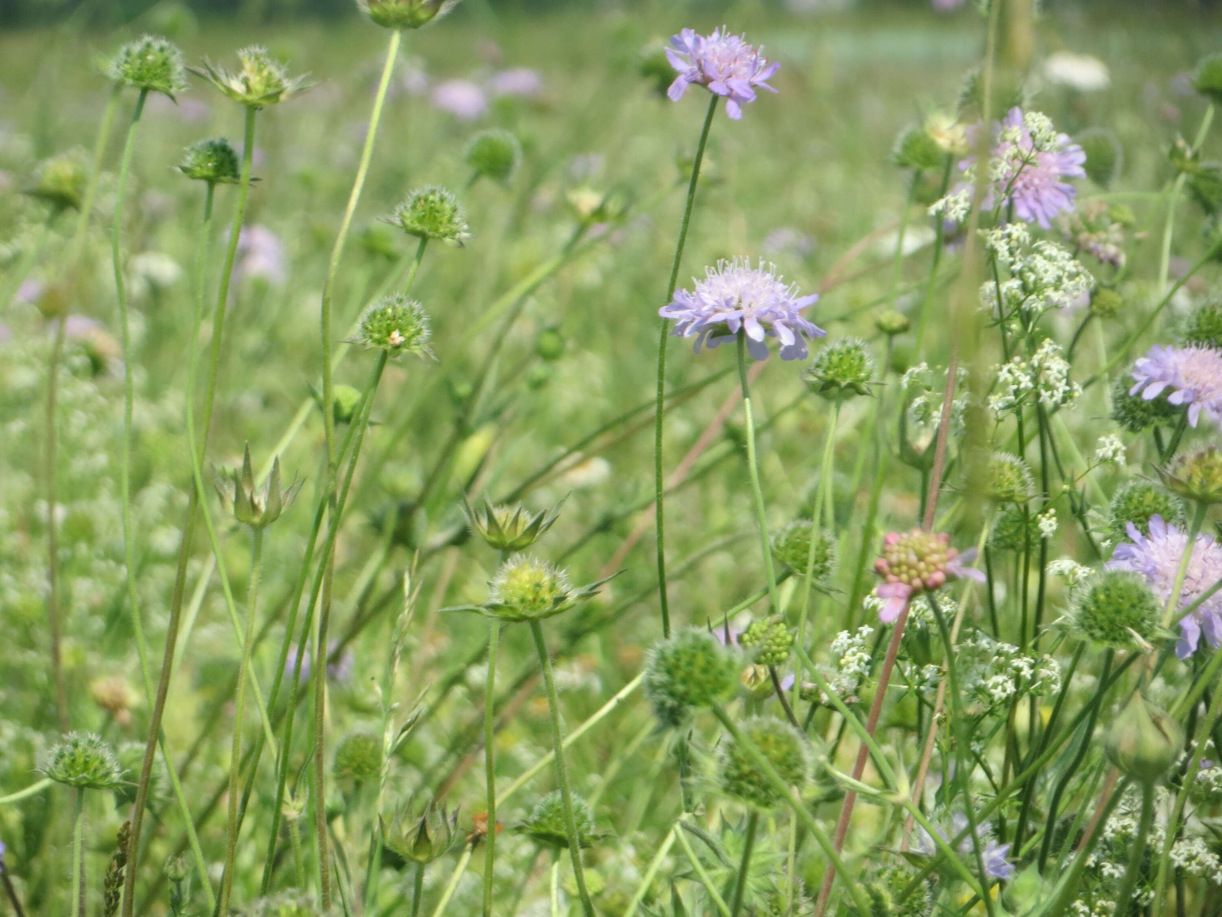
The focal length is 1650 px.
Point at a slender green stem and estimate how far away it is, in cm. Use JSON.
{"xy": [661, 383], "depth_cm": 34.8}
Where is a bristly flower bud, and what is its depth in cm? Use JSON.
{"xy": [253, 78], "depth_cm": 36.1}
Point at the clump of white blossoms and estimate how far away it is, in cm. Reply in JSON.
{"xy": [1035, 380], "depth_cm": 38.4}
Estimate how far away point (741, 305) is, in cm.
36.3
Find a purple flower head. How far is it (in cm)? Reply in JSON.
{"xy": [743, 309], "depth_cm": 36.1}
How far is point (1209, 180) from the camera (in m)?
0.474
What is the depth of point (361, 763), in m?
0.398
